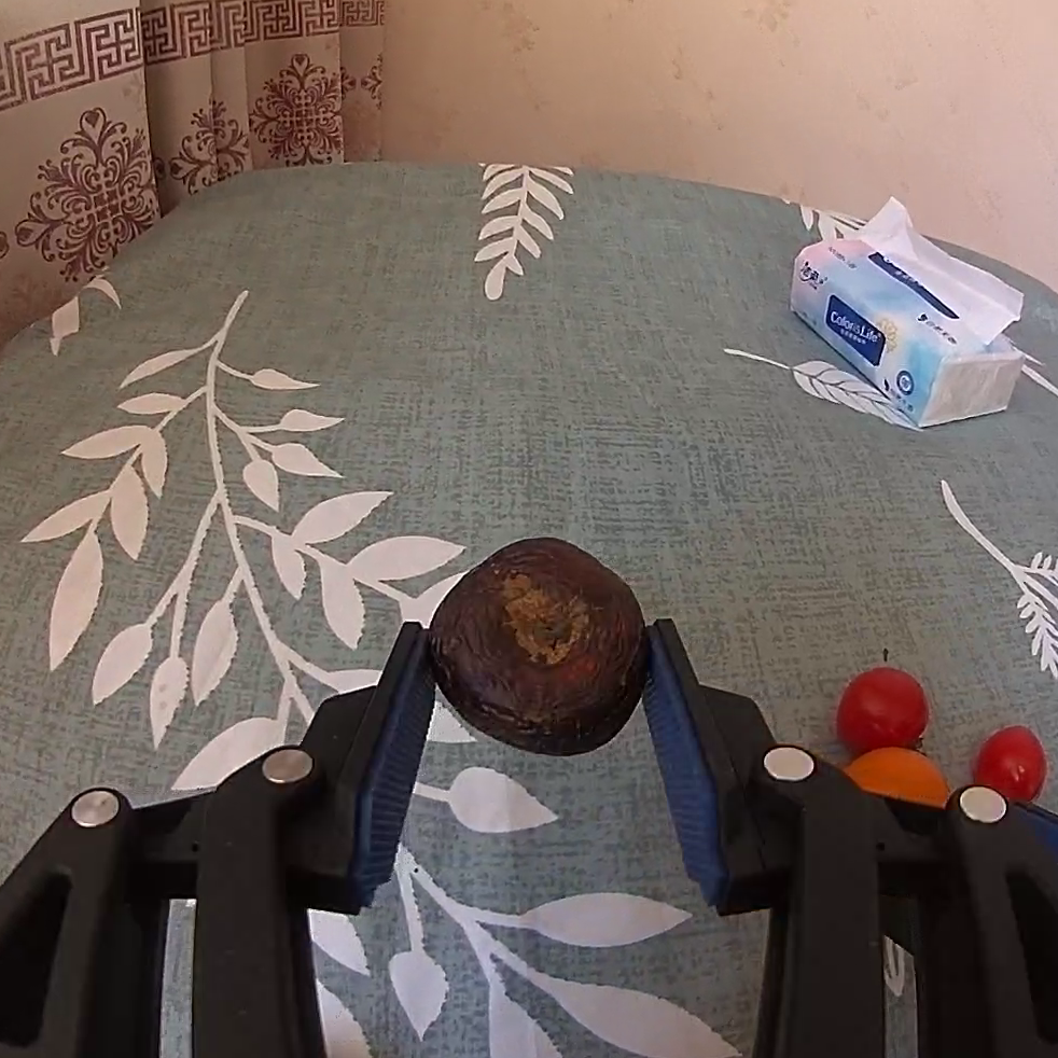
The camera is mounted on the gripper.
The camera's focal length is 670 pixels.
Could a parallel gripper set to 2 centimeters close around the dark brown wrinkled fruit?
no
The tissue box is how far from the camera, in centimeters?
Looks like 30.2 centimeters.
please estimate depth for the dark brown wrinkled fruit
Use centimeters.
I'd say 10.9 centimeters.
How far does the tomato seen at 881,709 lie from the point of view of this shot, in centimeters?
Approximately 16.3 centimeters.
